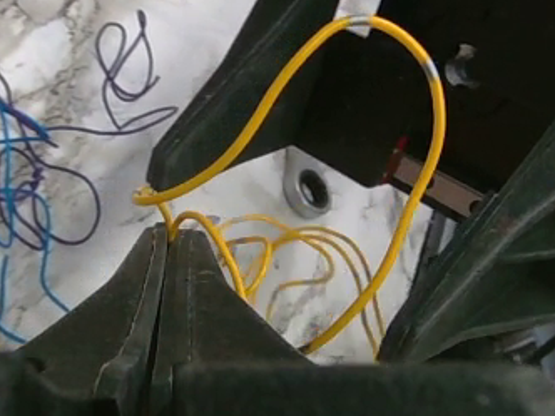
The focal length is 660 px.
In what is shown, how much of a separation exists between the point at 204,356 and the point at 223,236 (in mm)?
304

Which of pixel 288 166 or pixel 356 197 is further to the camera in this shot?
pixel 356 197

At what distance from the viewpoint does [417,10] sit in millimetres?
223

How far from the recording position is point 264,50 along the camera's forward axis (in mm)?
205

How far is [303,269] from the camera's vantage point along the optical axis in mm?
422

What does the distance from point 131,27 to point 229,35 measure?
0.298 feet

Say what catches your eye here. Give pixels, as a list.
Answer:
- dark wire [132,76]

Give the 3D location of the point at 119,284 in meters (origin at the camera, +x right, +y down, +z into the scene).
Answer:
(-0.025, 0.012, 0.104)

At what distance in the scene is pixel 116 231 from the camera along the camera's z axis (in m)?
0.328

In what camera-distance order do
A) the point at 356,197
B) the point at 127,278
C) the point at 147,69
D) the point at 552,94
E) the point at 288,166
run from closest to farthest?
the point at 127,278
the point at 552,94
the point at 147,69
the point at 288,166
the point at 356,197

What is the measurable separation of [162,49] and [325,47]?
0.196m

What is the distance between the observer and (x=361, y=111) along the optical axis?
237 mm

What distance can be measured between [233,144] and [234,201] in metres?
0.191

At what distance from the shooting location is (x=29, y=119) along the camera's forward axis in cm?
31.1

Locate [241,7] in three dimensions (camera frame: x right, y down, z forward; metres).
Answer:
(-0.027, -0.151, 0.486)

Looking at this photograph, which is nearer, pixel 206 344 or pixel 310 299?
pixel 206 344

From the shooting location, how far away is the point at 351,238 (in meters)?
0.473

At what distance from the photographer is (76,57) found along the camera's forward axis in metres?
0.351
